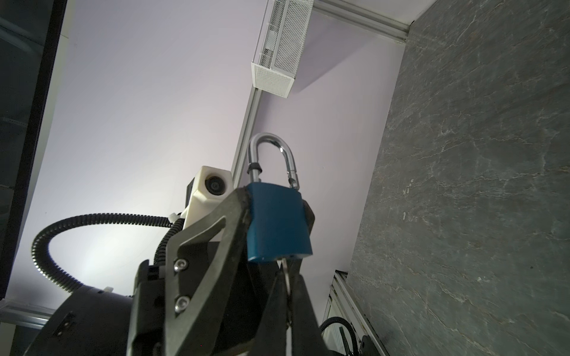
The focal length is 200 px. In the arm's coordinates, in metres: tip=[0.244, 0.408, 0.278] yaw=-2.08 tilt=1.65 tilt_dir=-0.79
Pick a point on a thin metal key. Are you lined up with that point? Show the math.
Thin metal key: at (287, 273)
Spot straight below the gripper: (286, 285)
Offset right in the picture ≈ 0.007 m
Offset up in the picture ≈ -0.002 m
Picture right, in the arm's axes = (cos(yaw), sin(yaw)) = (cos(-2.08), sin(-2.08)) = (-0.487, -0.873)
Picture up, in the arm's axes = (-sin(yaw), cos(yaw)) = (0.873, -0.487)
Move = offset right × picture right + offset up × picture up = 0.007 × (-0.487, -0.873) + (-0.002) × (0.873, -0.487) = (-0.005, -0.005) m
Goal = tip + move = (0.244, 0.408) + (-0.005, -0.005) = (0.239, 0.403) m
Distance to move = √((-0.005)² + (-0.005)²) = 0.007 m
Lined up (within 0.02 m)? 0.007 < 0.02, so yes
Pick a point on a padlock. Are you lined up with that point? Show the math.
Padlock: at (278, 221)
Spot straight below the gripper: (286, 285)
Offset right in the picture ≈ 0.024 m, after correcting for the viewing angle (in raw pixels, the point is left of the landing spot)
Offset up in the picture ≈ 0.010 m
Picture right, in the arm's axes = (cos(yaw), sin(yaw)) = (cos(-2.08), sin(-2.08)) = (-0.487, -0.873)
Picture up, in the arm's axes = (-sin(yaw), cos(yaw)) = (0.873, -0.487)
Move = offset right × picture right + offset up × picture up = 0.024 × (-0.487, -0.873) + 0.010 × (0.873, -0.487) = (-0.003, -0.026) m
Goal = tip + move = (0.244, 0.408) + (-0.003, -0.026) = (0.241, 0.382) m
Distance to move = √((-0.003)² + (-0.026)²) = 0.026 m
Lined up (within 0.02 m)? 0.026 ≥ 0.02, so no
